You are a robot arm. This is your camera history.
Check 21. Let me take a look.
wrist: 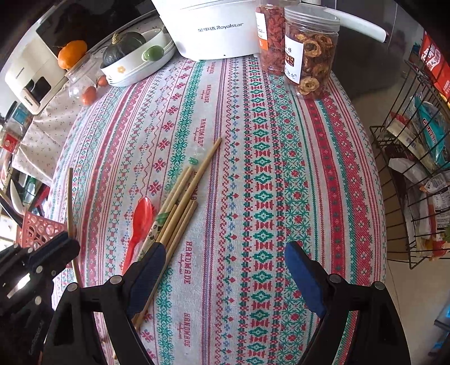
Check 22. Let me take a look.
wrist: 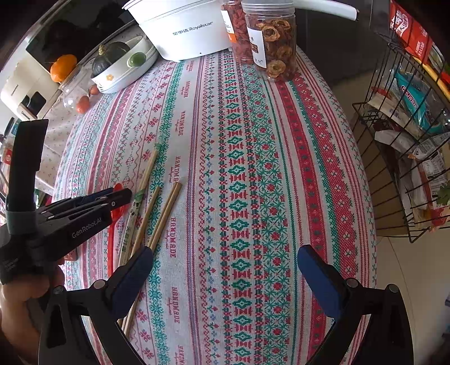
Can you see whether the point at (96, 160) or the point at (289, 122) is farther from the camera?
point at (96, 160)
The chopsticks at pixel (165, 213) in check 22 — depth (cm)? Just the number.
16.9
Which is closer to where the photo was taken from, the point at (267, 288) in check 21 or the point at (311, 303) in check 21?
point at (311, 303) in check 21
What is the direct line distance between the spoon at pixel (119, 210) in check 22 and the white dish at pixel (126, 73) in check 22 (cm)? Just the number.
27.9
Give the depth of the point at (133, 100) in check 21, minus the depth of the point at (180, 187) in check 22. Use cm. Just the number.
6.7
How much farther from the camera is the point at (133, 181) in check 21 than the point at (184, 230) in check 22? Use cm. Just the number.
2.5
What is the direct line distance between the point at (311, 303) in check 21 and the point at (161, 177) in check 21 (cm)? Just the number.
17.9
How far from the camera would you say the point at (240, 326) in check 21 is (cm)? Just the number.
12.1
